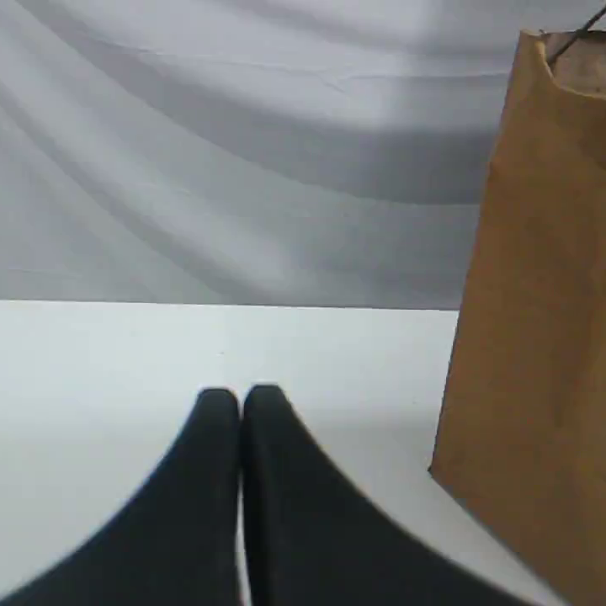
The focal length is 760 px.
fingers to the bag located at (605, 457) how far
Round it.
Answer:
29 cm.
